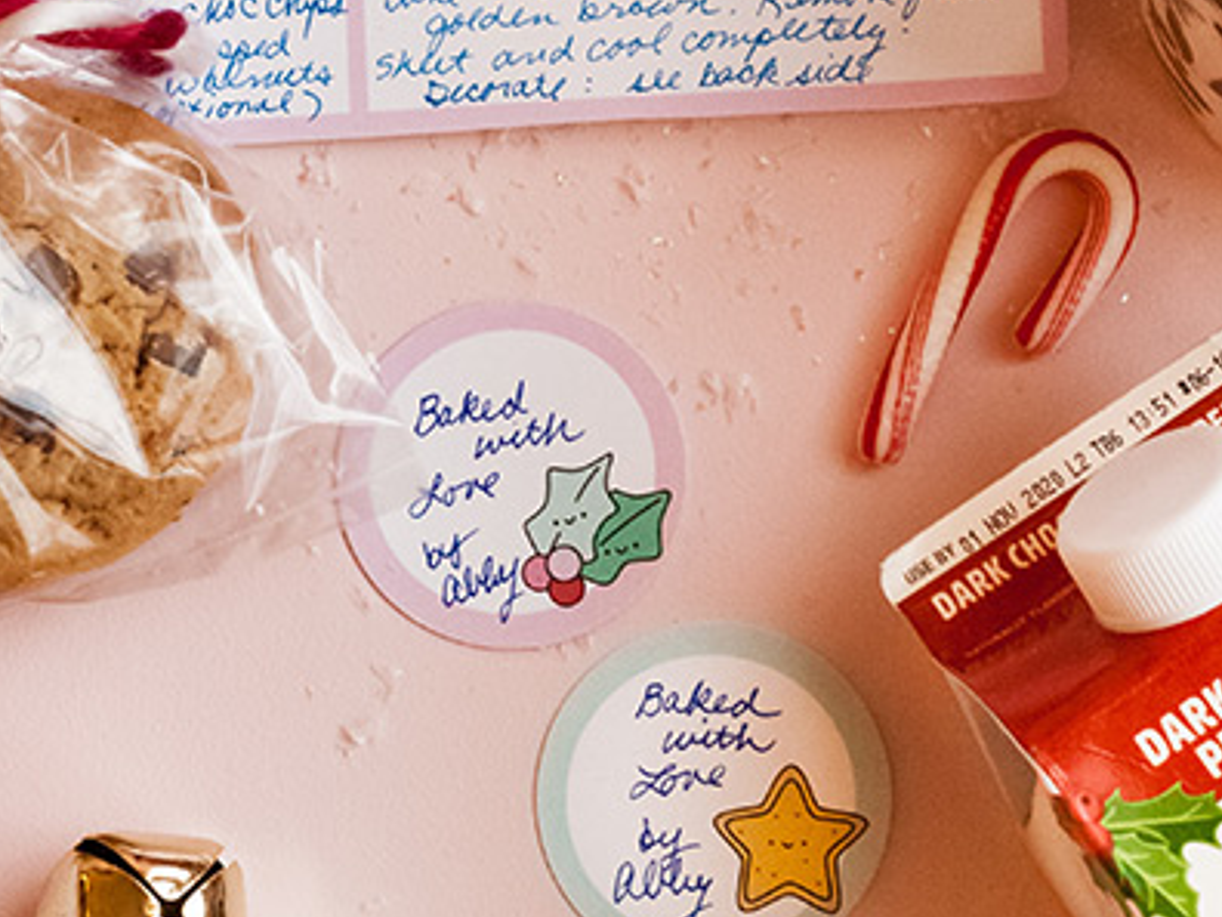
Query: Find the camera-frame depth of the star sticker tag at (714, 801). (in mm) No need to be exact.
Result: around 577 millimetres
